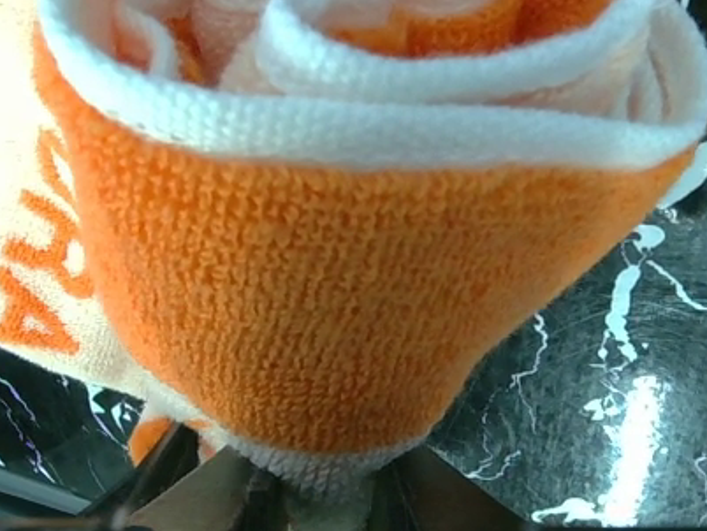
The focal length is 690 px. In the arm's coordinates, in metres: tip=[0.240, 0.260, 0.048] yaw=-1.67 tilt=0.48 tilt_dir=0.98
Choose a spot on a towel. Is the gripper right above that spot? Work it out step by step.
Towel: at (245, 155)
Spot straight below the gripper: (394, 306)
Gap right in the picture ≈ 0.012 m, after correcting for the viewing angle (in raw pixels, the point is left of the landing spot)
Gap up in the picture ≈ 0.078 m
Picture right, in the arm's axes = (cos(yaw), sin(yaw)) = (cos(-1.67), sin(-1.67)) = (-0.099, -0.995)
Picture up, in the arm's axes = (-sin(yaw), cos(yaw)) = (0.995, -0.099)
Move = gap right × picture right + gap up × picture up = 0.012 × (-0.099, -0.995) + 0.078 × (0.995, -0.099) = (0.076, -0.020) m
New position = tip + move = (0.240, 0.260) + (0.076, -0.020) = (0.316, 0.240) m
Length of the move = √(0.076² + (-0.020)²) = 0.079 m
Lined up (within 0.02 m)? 0.079 ≥ 0.02, so no
